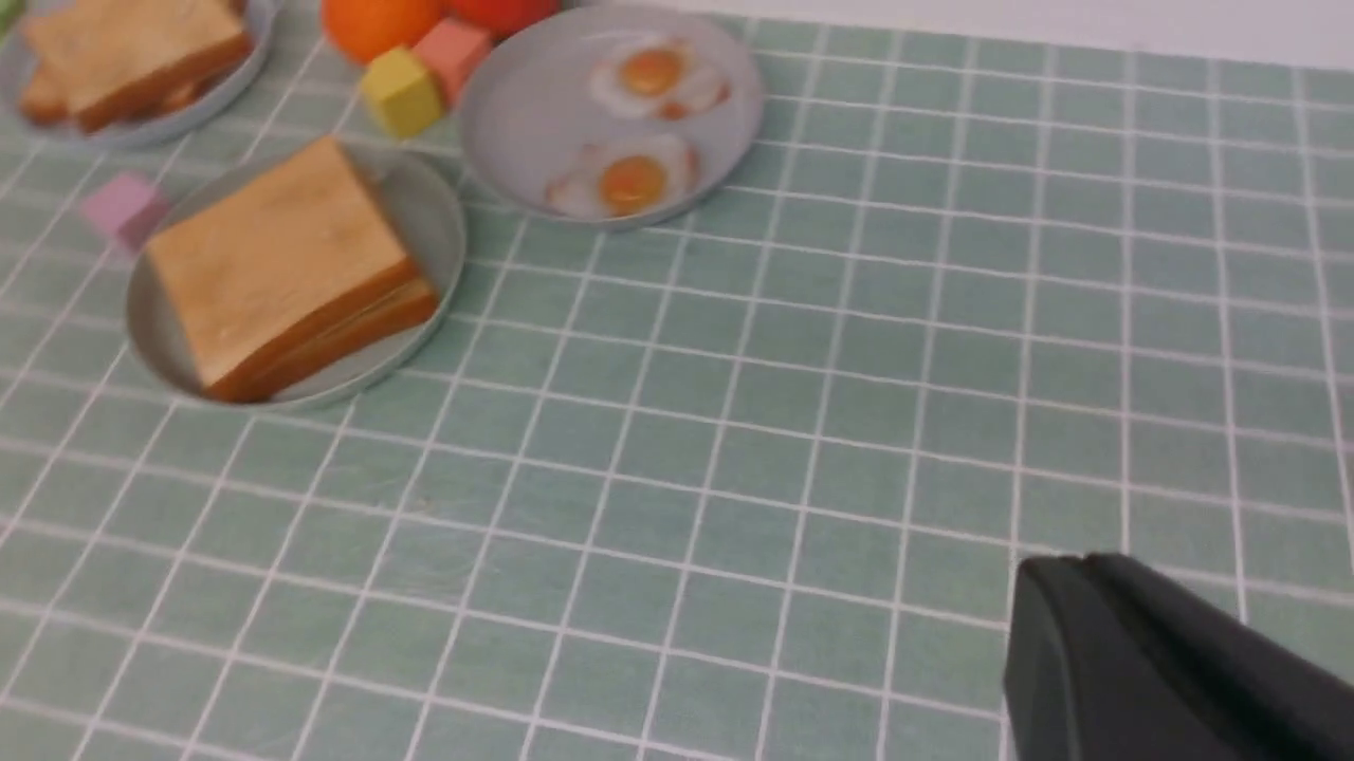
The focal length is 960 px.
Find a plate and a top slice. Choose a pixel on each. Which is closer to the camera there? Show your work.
Plate: pixel (529, 114), depth: about 60.7 cm
Top slice: pixel (284, 260), depth: about 49.3 cm
Depths: 49.3 < 60.7
Closer: top slice
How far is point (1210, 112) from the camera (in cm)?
57.7
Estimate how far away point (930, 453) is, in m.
0.47
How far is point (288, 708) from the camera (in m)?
0.42
